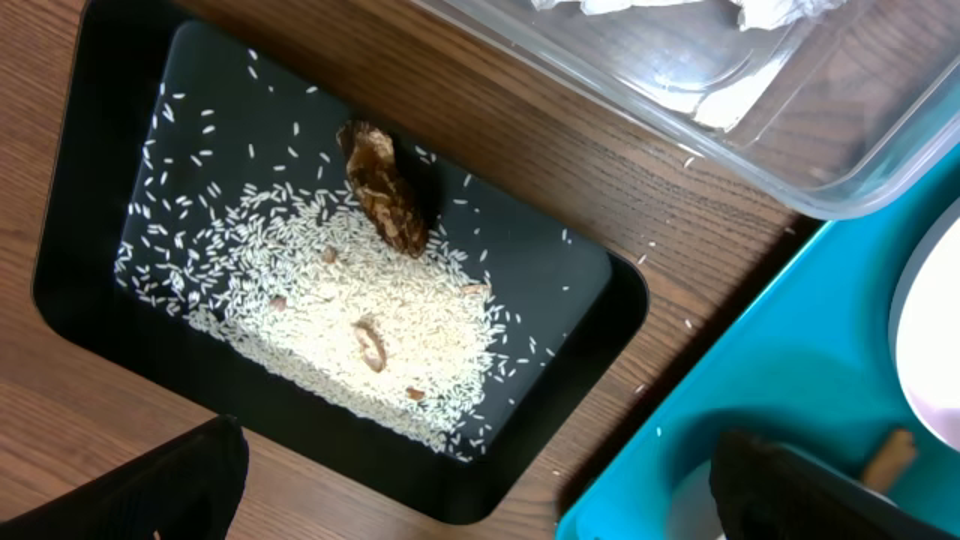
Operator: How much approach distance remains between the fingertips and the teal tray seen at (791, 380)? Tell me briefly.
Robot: Something like 14.4 centimeters.
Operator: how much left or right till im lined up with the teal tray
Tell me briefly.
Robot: Around 17.2 centimeters to the right.
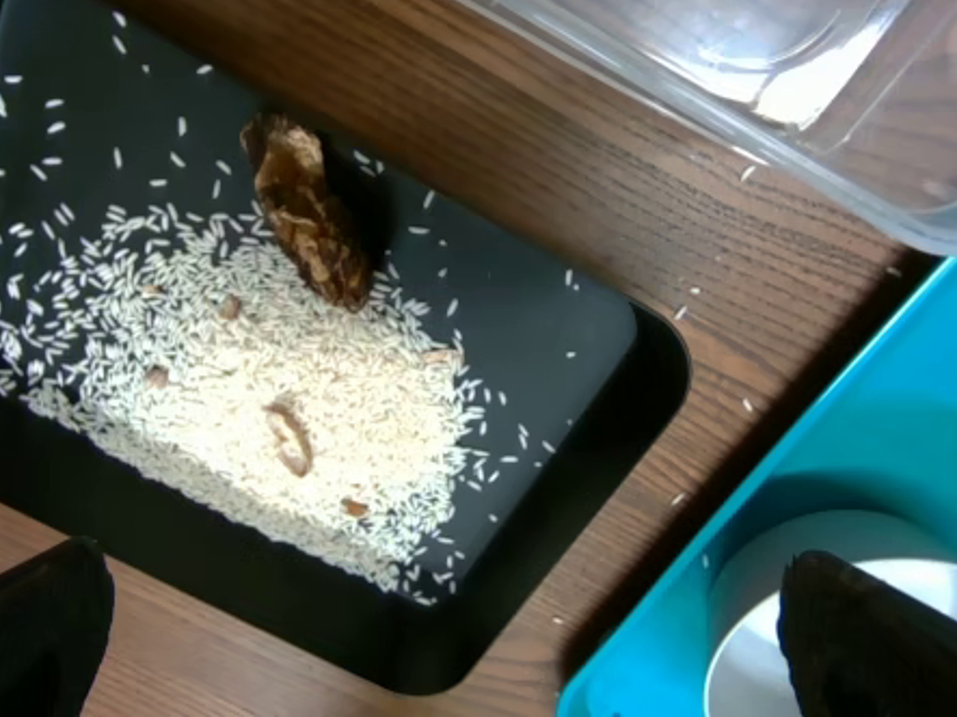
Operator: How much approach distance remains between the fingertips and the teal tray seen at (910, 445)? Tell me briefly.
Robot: Something like 14.6 centimeters.
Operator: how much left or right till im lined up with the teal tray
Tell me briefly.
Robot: Around 17.4 centimeters to the right.
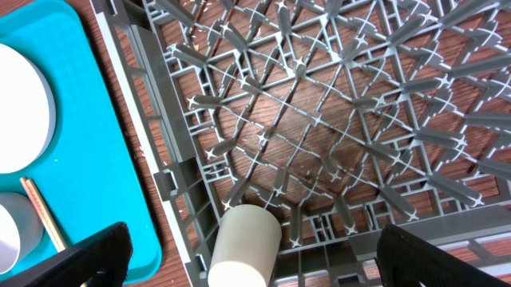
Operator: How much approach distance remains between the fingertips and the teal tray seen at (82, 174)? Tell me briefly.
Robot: Something like 25.2 centimeters.
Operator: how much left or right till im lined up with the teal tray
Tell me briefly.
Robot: Around 25.4 centimeters to the left.
